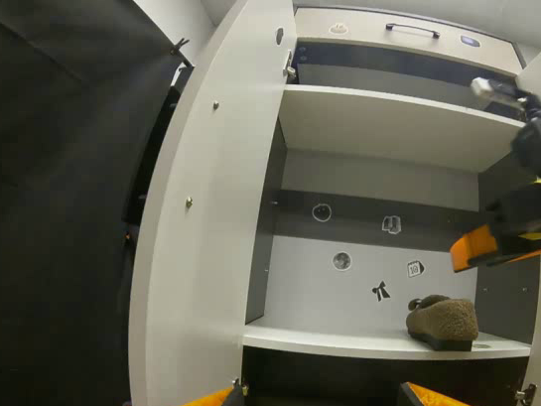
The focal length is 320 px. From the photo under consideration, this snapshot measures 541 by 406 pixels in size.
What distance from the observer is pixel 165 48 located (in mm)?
987

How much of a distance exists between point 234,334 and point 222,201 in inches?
7.49

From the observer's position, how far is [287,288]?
67.8 centimetres

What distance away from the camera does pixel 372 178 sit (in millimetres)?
695

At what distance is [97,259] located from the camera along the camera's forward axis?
736 millimetres

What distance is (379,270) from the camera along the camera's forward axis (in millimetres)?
650

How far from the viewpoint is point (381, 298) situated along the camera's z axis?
2.089 ft

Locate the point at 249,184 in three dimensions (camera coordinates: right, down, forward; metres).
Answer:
(-0.028, -0.028, 0.416)

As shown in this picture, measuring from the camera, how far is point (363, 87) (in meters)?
0.70

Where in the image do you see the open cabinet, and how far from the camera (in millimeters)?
(385, 136), 613 millimeters

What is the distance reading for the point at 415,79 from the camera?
0.63 metres

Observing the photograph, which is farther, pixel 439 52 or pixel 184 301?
pixel 439 52

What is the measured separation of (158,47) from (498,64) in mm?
1021

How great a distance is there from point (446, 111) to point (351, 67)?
27.4 cm

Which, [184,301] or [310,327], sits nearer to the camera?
[184,301]

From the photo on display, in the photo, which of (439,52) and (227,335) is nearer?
(227,335)

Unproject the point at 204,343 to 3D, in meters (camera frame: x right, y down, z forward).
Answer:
(-0.069, 0.149, 0.274)

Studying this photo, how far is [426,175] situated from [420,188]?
0.132 feet
